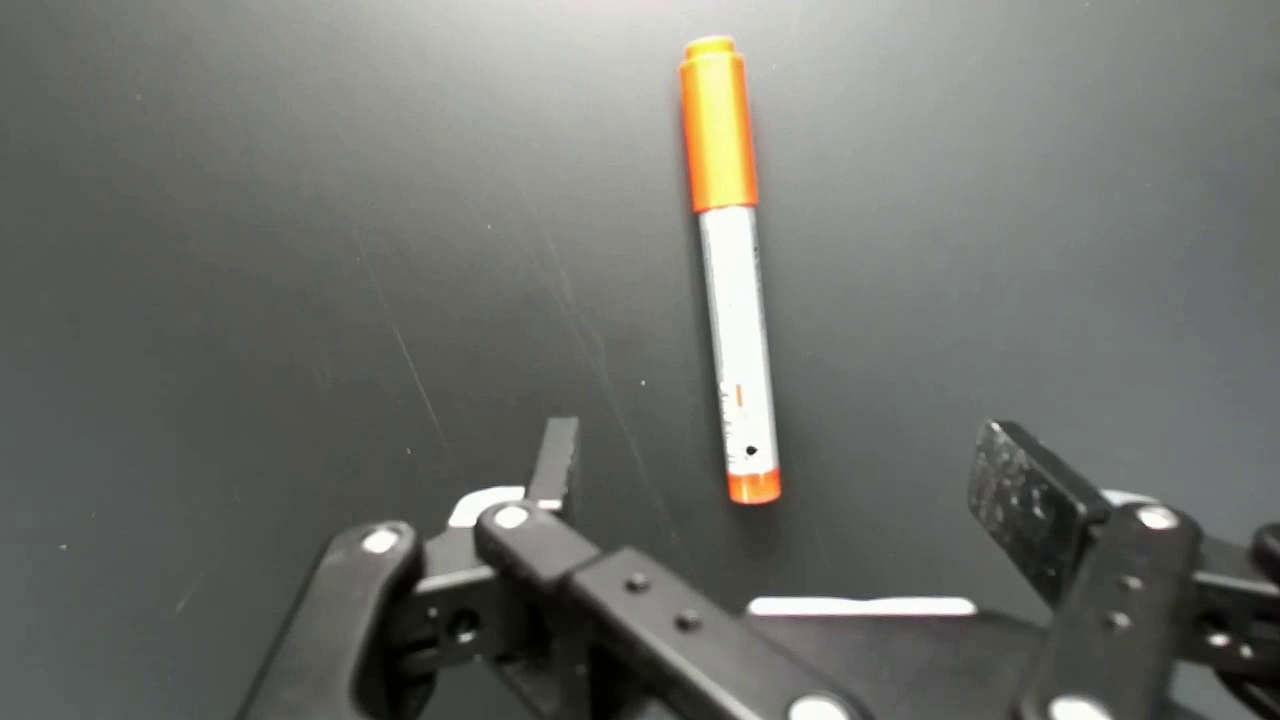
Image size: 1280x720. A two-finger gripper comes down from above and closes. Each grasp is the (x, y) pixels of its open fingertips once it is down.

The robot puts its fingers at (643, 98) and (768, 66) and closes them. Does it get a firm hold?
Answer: No

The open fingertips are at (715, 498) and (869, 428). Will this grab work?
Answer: No

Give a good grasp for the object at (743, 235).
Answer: [[669, 284], [793, 269]]

